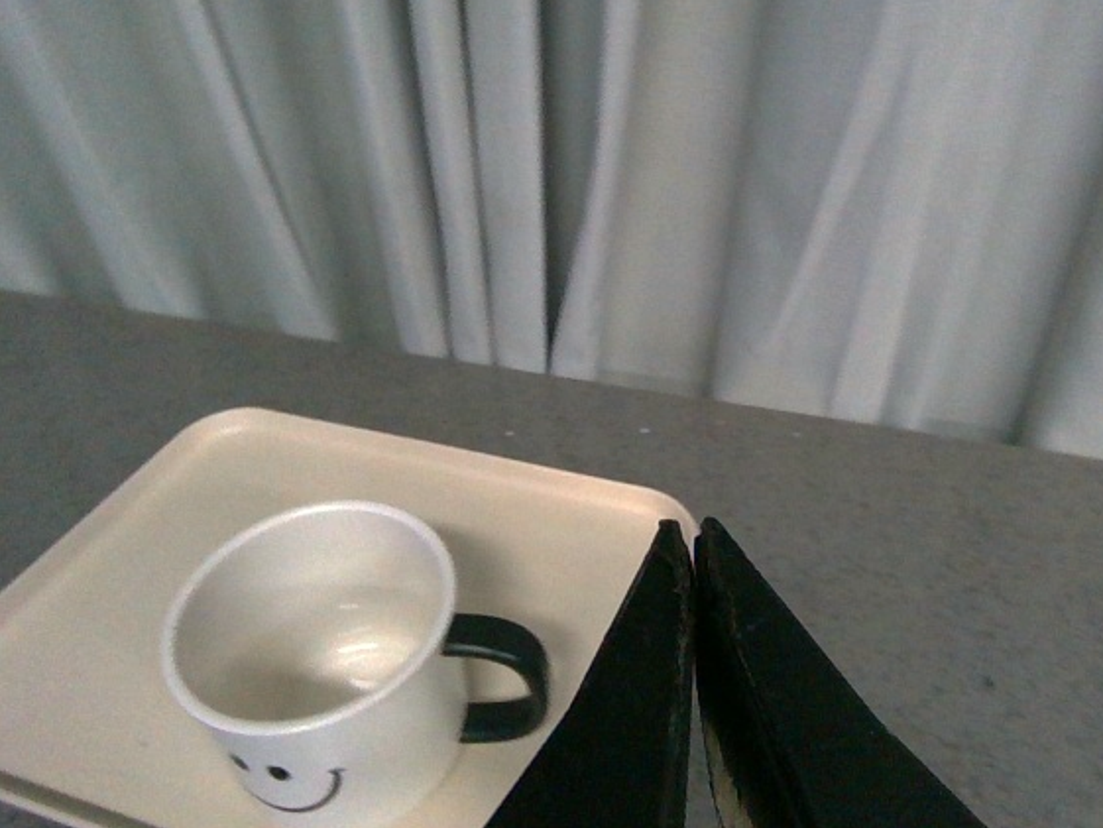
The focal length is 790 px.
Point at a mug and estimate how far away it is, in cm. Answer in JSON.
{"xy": [315, 644], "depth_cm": 33.7}
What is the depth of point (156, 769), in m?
0.31
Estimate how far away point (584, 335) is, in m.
0.51
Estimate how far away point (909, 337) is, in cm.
44.7
